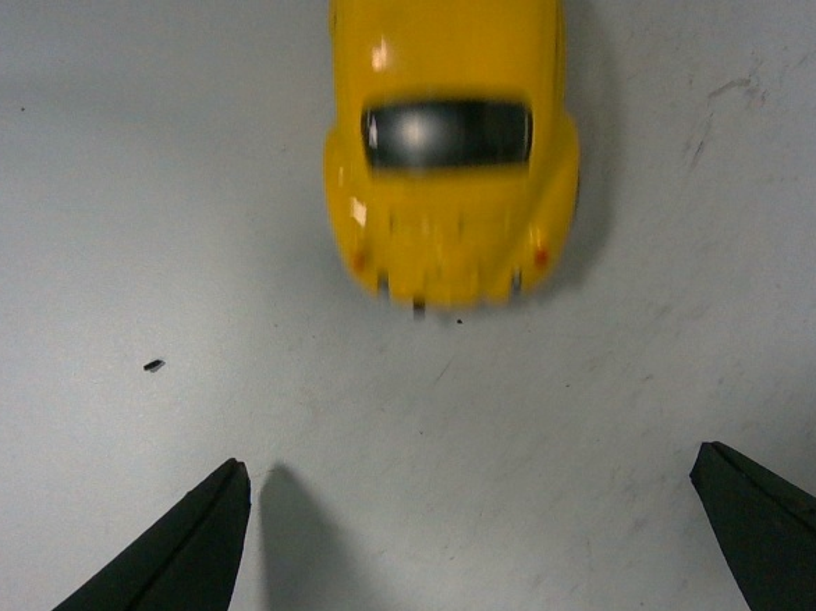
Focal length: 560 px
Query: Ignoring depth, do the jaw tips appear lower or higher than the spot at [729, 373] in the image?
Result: Lower.
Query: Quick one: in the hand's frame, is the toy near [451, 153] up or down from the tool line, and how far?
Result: Up by 5.2 cm.
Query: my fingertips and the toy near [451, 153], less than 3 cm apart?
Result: No.
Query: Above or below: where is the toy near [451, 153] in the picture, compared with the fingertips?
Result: Above.
